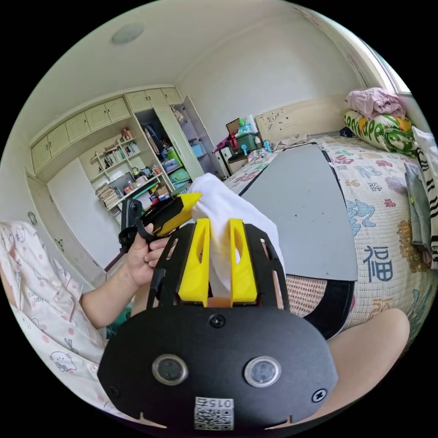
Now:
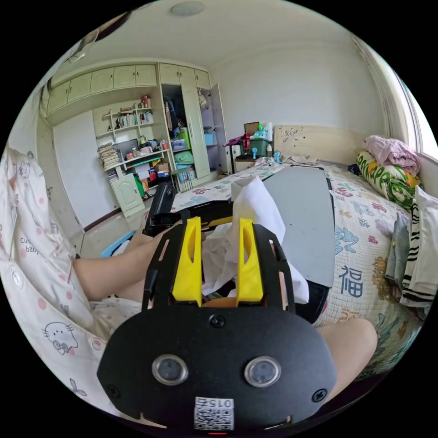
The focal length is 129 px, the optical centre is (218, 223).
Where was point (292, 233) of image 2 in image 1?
[299, 225]
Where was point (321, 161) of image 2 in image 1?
[311, 135]
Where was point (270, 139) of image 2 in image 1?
[255, 131]
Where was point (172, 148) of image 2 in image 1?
[165, 170]
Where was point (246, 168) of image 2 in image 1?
[240, 167]
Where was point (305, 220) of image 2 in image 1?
[310, 205]
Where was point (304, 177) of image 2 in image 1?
[299, 157]
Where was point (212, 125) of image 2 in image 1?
[196, 136]
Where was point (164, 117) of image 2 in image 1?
[148, 144]
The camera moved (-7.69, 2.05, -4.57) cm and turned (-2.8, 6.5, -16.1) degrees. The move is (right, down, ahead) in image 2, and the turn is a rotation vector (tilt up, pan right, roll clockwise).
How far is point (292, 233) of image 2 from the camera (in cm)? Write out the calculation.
Same point in image 1: (299, 225)
Lens distortion: too large to triangulate
Estimated depth ≈ 49.7 cm
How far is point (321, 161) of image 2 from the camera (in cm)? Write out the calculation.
Same point in image 1: (311, 135)
Lens distortion: too large to triangulate
Estimated depth ≈ 197.6 cm
